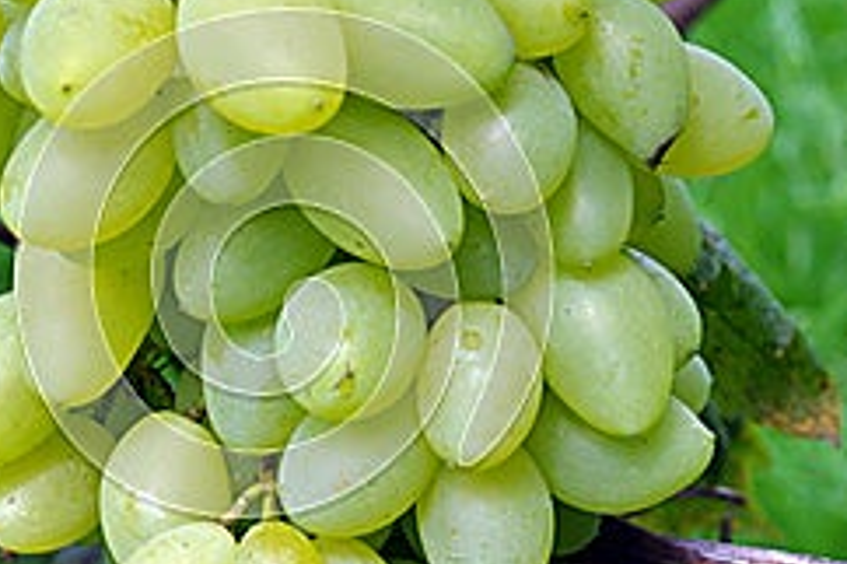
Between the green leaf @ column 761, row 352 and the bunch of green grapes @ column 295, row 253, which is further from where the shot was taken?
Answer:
The green leaf.
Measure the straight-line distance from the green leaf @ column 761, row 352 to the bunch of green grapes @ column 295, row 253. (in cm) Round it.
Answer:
Approx. 14 cm.
